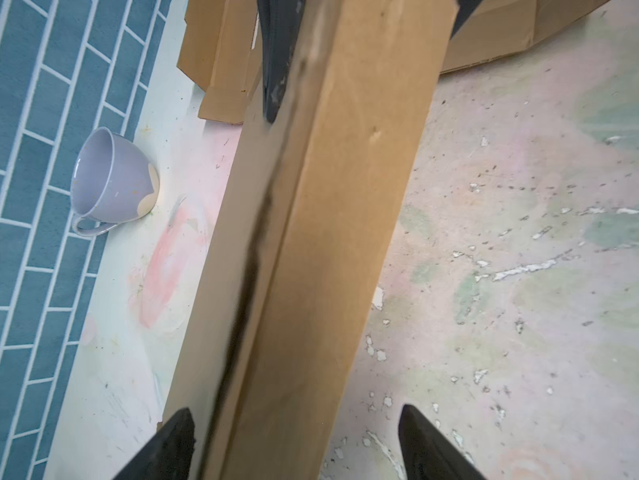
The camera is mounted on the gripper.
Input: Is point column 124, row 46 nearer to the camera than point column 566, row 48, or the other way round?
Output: point column 566, row 48
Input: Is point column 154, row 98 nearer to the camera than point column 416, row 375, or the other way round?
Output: point column 416, row 375
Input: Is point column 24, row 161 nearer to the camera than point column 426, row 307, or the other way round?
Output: point column 426, row 307
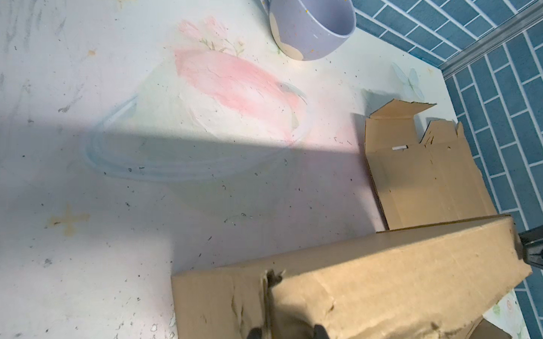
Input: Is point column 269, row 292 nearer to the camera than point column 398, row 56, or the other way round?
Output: point column 269, row 292
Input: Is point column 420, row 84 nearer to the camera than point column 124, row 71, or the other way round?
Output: point column 124, row 71
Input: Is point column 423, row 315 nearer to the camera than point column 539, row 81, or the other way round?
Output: point column 423, row 315
